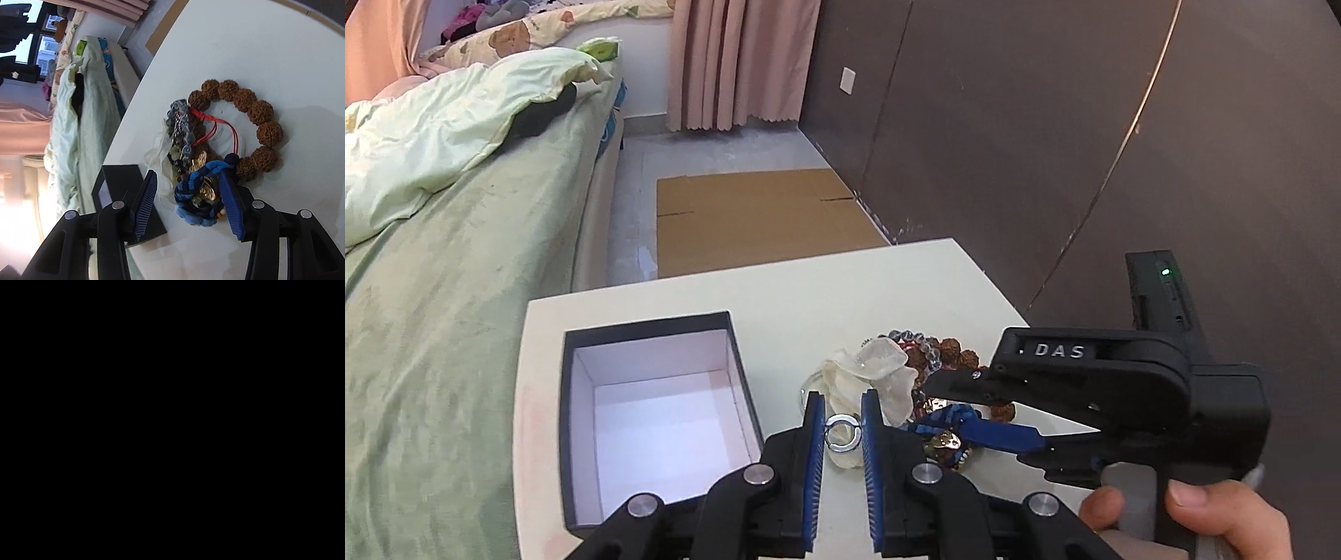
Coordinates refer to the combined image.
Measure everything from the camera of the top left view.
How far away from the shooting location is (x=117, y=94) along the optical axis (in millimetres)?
776

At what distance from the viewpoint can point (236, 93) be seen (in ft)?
0.41

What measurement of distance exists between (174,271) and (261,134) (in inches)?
9.02

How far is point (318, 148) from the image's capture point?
8.3 centimetres

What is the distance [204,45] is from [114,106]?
1.842 feet

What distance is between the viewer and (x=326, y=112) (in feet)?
0.25

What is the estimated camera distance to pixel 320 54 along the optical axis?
0.241 feet

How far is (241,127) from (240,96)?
0.03 metres

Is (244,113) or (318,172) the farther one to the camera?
(244,113)

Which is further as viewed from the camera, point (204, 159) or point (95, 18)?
point (95, 18)

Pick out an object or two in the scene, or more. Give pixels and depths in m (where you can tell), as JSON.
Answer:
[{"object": "white table", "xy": [309, 66], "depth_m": 0.083}, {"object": "grey bead bracelet", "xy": [181, 123]}, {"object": "blue braided bracelet", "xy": [195, 196]}, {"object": "brown bead bracelet", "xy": [255, 120]}]

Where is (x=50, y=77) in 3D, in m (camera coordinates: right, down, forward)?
(-1.608, -0.770, 1.622)

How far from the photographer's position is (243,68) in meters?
0.13

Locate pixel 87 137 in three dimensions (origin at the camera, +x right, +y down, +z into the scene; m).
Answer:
(-0.321, -0.005, 0.574)

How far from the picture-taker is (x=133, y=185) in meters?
0.23

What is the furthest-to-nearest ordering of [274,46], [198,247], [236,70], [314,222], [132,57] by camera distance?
[132,57], [198,247], [236,70], [274,46], [314,222]

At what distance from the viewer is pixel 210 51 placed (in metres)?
0.16

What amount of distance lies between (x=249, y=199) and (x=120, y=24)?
1.79 m
